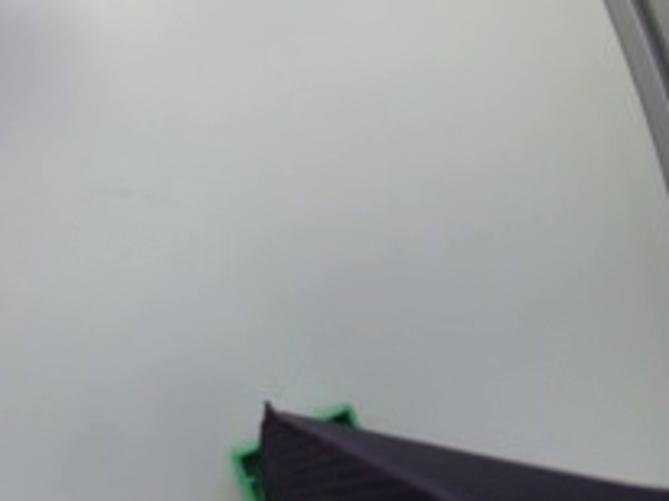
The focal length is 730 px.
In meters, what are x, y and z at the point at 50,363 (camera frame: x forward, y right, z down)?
(0.188, -0.077, 0.032)

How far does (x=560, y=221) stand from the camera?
22.5 cm

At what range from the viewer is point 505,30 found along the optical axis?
0.237m

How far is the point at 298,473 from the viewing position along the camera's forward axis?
0.325 feet

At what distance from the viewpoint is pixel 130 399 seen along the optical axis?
0.625ft

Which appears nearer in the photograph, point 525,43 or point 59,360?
point 59,360

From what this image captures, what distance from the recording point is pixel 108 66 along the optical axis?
0.687 feet

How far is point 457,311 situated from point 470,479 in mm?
143

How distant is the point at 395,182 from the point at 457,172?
0.066ft

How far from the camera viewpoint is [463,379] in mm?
209

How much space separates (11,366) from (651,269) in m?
0.201

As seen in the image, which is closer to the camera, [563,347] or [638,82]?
[563,347]

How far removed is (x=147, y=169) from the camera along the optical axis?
0.671ft

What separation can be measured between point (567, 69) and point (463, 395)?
0.113 metres

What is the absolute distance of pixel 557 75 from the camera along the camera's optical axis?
0.776ft

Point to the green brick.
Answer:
(253, 486)

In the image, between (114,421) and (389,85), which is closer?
(114,421)

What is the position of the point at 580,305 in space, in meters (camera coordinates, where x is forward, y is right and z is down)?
(0.220, 0.078, 0.017)
